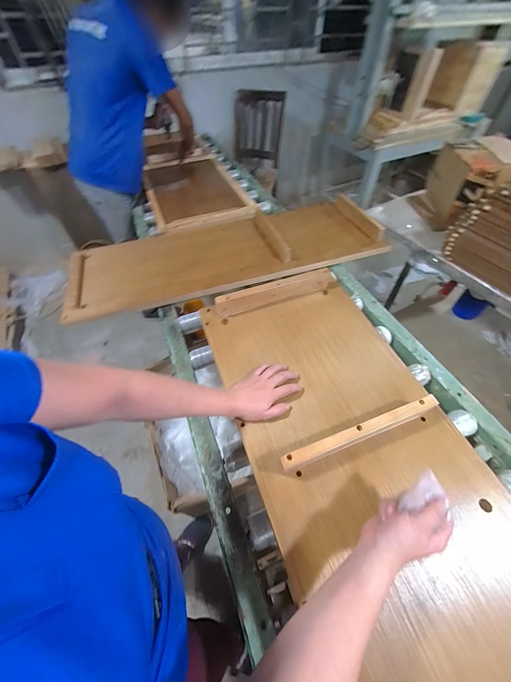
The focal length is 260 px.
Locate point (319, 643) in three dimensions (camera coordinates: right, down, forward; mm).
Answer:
(65, 310, 266)

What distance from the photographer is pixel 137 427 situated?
1444mm

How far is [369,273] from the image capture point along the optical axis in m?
2.000

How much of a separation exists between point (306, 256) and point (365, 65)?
176.3cm

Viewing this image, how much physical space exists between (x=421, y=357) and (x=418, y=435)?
1.061 feet

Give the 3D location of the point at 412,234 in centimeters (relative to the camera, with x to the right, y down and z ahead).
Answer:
(72.4, -49.3, 120.0)

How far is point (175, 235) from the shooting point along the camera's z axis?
107.6 centimetres

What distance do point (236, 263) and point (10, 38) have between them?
1439mm

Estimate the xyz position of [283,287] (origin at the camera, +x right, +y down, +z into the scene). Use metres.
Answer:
(0.071, -0.138, 0.669)

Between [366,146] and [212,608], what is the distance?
9.177 feet

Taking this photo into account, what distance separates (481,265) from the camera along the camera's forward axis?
94.1cm

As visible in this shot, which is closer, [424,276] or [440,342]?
[440,342]

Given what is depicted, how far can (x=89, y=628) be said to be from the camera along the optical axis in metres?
0.190

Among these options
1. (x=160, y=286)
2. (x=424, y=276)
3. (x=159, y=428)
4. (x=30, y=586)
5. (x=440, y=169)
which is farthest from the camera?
(x=424, y=276)

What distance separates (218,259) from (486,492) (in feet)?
3.054

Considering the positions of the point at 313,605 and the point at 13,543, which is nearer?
the point at 13,543

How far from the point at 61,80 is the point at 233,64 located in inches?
47.19

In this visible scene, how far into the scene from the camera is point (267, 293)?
667mm

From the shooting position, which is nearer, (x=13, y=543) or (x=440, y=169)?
(x=13, y=543)

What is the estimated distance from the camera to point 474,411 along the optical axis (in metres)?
0.651

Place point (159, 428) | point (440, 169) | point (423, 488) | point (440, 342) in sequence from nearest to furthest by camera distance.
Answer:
point (423, 488)
point (159, 428)
point (440, 169)
point (440, 342)

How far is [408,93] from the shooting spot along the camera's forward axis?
6.108 ft

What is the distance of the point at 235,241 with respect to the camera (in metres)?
1.029
